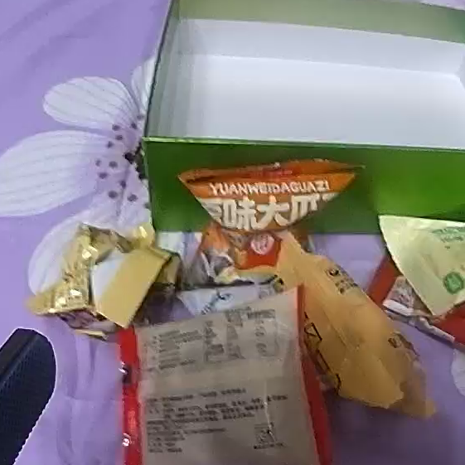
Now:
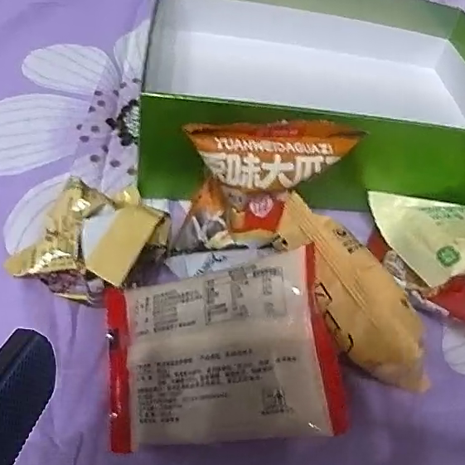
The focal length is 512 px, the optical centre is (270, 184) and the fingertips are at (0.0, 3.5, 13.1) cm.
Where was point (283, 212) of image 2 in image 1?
[280, 251]
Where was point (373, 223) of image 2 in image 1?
[384, 247]
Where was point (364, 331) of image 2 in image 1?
[350, 373]
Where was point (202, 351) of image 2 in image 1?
[201, 388]
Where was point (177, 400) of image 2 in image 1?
[180, 433]
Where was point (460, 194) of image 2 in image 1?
out of view
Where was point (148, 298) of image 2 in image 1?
[155, 337]
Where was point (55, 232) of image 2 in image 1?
[70, 274]
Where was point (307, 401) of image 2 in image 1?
[296, 437]
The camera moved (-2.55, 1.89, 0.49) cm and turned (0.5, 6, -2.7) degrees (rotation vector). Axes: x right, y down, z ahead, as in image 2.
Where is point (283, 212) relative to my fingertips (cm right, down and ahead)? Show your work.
In image 1: (280, 251)
Lens distortion: small
With the camera's turn undone = (280, 251) rotated by (-0.5, -6, 2.7) degrees = (223, 255)
Shift in x = 223 - 283 = -60 px
Pixels from centre = 223 - 270 = -47 px
Depth = (focal length * move right - pixels from centre * move ahead) / shift = (512 * (-2.55) - (-47) * 0.49) / (-60) = (-1305.6 - (-23.03)) / (-60) = -1282.57 / (-60) = 21.4 cm
Right of the camera = (x - centre x) * depth / focal length = (283 - 270) * 21.4 / 512 = 0.5 cm
Down from the camera = (y - centre y) * depth / focal length = (212 - 184) * 21.4 / 512 = 1.2 cm
Offset = (right, down, depth) - fingertips = (0.5, 1.2, 21.4) - (0.0, 3.5, 13.1) = (0.5, -2.3, 8.3) cm
Is that point where the fingertips would close? no
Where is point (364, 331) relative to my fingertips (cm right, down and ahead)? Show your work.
In image 1: (350, 373)
Lens distortion: significant, but it mostly cancels in the depth
With the camera's turn undone = (350, 373) rotated by (-0.5, -6, 2.7) degrees = (287, 378)
Shift in x = 287 - 364 = -77 px
Pixels from centre = 287 - 270 = 17 px
Depth = (focal length * move right - pixels from centre * move ahead) / shift = (512 * (-2.55) - 17 * 0.49) / (-77) = (-1305.6 - 8.33) / (-77) = -1313.93 / (-77) = 17.1 cm
Right of the camera ≈ 3.3 cm
Down from the camera ≈ 5.1 cm
Offset = (right, down, depth) - fingertips = (3.3, 5.1, 17.1) - (0.0, 3.5, 13.1) = (3.3, 1.6, 4.0) cm
Is that point where the fingertips would close? no
